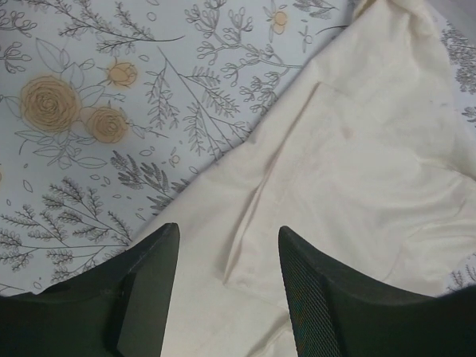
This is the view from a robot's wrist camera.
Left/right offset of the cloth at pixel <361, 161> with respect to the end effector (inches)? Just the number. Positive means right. 4.8
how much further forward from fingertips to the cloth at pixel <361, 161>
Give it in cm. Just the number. 12.6
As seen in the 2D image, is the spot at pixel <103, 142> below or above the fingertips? above
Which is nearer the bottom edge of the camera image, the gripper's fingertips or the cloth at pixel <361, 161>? the gripper's fingertips
